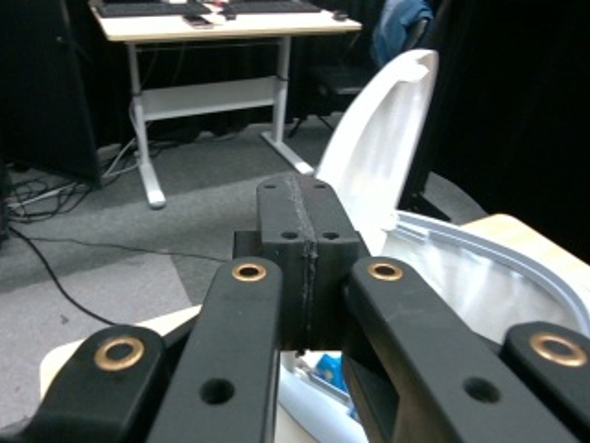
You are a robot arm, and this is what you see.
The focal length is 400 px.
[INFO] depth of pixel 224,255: 5.2 feet
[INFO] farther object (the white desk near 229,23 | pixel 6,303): The white desk near 229,23
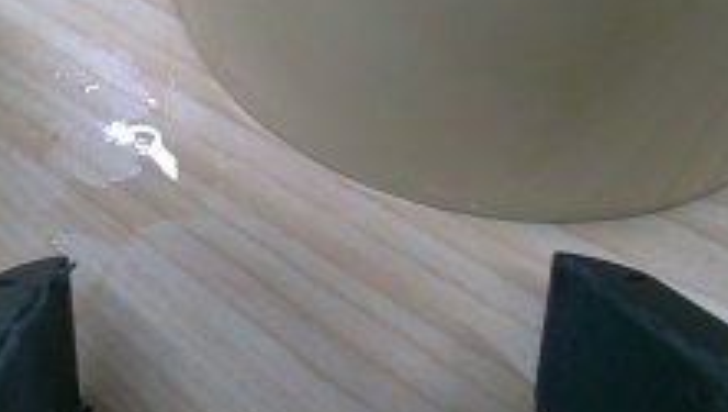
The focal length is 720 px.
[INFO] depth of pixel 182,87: 0.4 feet
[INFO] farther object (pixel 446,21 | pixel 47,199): Pixel 47,199
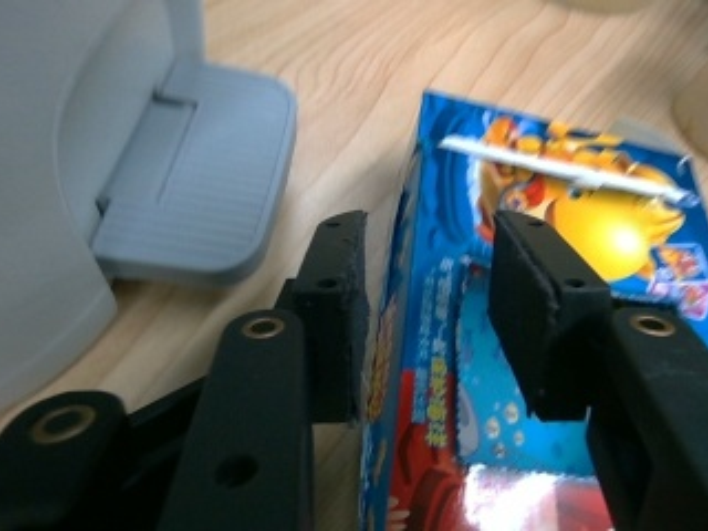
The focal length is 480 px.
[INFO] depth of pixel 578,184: 0.4 feet
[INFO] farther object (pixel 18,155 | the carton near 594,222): The carton near 594,222
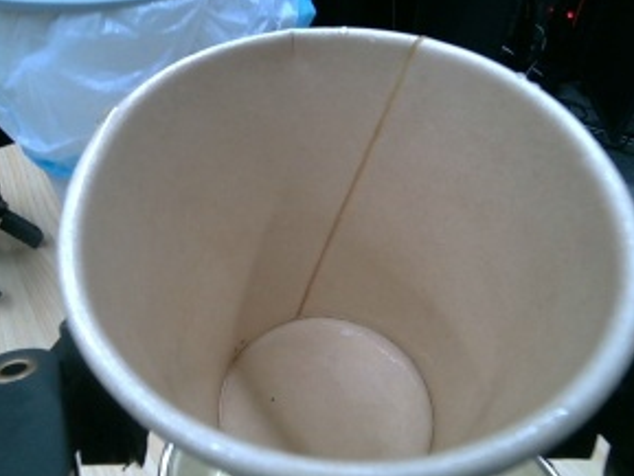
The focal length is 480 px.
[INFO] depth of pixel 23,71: 0.9 feet
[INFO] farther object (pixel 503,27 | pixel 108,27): Pixel 503,27
